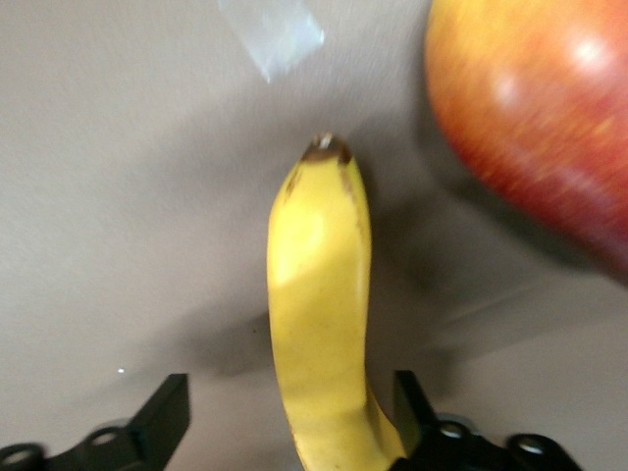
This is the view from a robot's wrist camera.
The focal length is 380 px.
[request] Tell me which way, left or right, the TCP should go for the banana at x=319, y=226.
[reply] Right, I think.
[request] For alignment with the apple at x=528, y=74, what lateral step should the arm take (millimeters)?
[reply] Something like 59 mm right.
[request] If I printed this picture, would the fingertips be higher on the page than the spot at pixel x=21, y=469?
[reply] Yes.
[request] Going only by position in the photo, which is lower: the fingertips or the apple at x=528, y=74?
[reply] The fingertips are lower in the photo.
